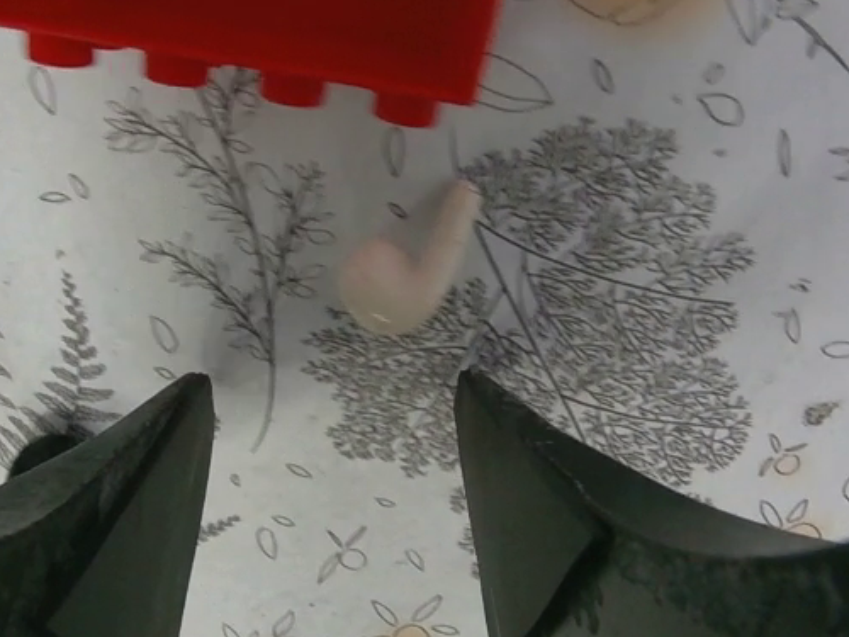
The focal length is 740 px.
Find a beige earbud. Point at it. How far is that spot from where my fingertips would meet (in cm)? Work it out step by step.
Where the fingertips would meet: pixel (332, 389), depth ≈ 14.9 cm
Beige earbud: pixel (391, 289), depth ≈ 14.3 cm
Forward = object depth - fingertip depth = 14.3 - 14.9 = -0.6 cm
Right of the fingertips ≈ 1.1 cm
Down from the fingertips ≈ -2.0 cm
Straight-line distance = √(forward² + right² + down²) = √((-0.6)² + 1.1² + (-2.0)²) = 2.4 cm
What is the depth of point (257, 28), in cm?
9.7
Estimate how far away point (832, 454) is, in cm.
15.9
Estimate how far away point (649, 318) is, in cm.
14.5
